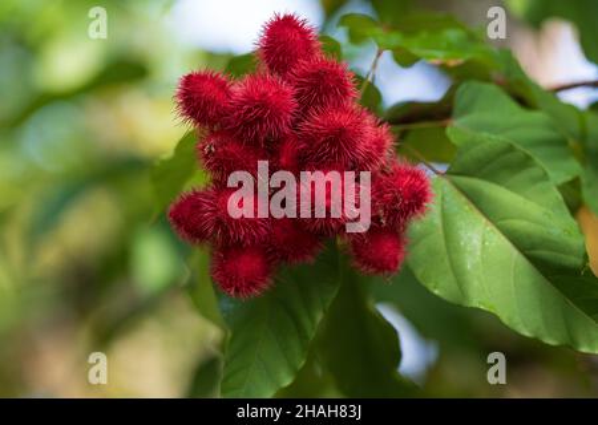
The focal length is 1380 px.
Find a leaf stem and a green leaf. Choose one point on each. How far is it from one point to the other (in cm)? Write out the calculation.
Leaf stem: at (371, 71), depth: about 79.4 cm
Green leaf: at (421, 37), depth: about 86.5 cm
Gap across the image: about 4.5 cm
Depth gap = 86.5 - 79.4 = 7.1 cm
Distance = sqrt(gap across the image^2 + depth gap^2) = sqrt(4.5^2 + 7.1^2) = 8.4 cm
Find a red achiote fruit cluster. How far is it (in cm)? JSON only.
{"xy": [294, 142], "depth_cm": 67.6}
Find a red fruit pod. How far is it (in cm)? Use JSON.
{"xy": [334, 137], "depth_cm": 66.1}
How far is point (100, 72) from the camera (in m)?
1.186
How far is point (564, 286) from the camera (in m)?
0.726
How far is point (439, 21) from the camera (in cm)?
97.5
